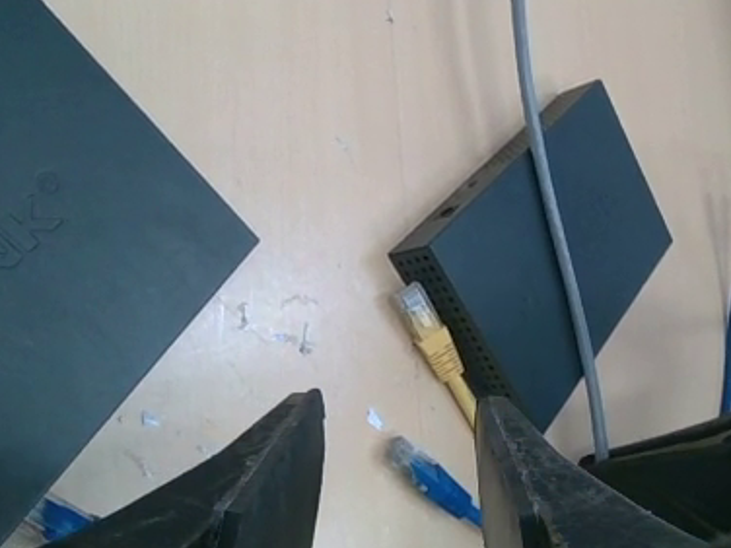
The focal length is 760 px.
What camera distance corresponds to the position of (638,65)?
453 mm

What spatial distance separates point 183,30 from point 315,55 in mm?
54

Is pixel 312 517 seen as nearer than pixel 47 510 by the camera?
Yes

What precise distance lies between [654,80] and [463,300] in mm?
252

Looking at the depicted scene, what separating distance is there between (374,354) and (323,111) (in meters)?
0.096

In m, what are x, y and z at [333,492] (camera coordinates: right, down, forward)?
(-0.011, 0.080, 0.276)

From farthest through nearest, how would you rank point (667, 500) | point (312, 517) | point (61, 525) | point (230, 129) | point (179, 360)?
point (667, 500) → point (230, 129) → point (179, 360) → point (61, 525) → point (312, 517)

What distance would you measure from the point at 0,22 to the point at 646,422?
35.4 centimetres

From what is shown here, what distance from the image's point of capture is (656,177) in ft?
1.474

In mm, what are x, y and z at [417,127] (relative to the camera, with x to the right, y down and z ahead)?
(23, -62, 330)

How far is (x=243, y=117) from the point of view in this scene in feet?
0.911

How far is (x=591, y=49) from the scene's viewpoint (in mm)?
424

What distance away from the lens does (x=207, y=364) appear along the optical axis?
0.254 metres

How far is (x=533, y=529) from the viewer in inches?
3.11

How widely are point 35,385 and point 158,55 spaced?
0.120 meters

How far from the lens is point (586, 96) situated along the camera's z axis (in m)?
0.370

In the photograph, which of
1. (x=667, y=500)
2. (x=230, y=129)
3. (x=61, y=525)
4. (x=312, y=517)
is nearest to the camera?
(x=312, y=517)

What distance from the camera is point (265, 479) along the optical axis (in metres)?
0.099

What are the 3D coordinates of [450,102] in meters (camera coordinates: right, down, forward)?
(0.039, -0.077, 0.345)

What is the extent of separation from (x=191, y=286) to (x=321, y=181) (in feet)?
0.280

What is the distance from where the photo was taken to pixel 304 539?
12.6 cm

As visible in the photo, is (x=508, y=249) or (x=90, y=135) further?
(x=508, y=249)

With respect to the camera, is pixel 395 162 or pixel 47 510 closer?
pixel 47 510
